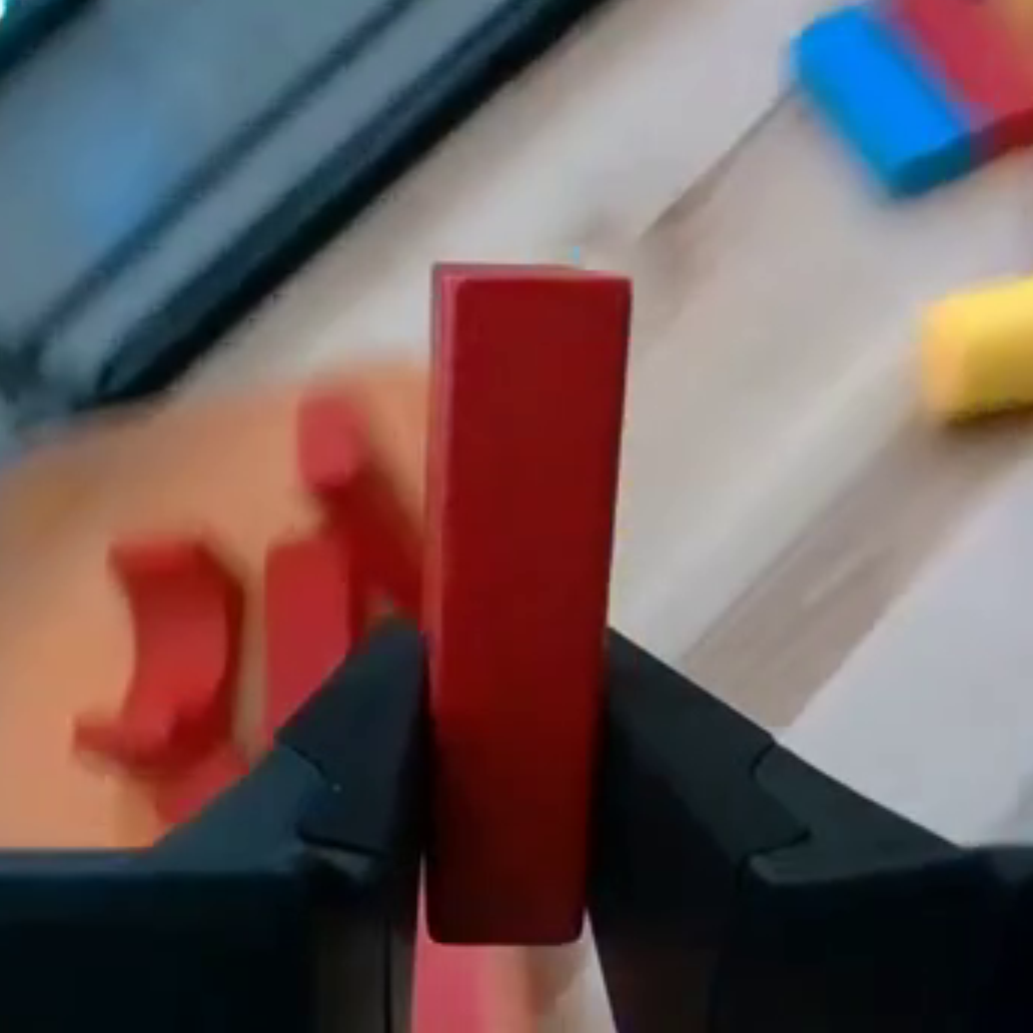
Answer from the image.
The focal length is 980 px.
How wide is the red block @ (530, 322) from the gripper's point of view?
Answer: 1.4cm
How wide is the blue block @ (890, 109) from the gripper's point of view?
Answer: 3.1cm
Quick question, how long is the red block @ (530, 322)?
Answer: 5.7cm
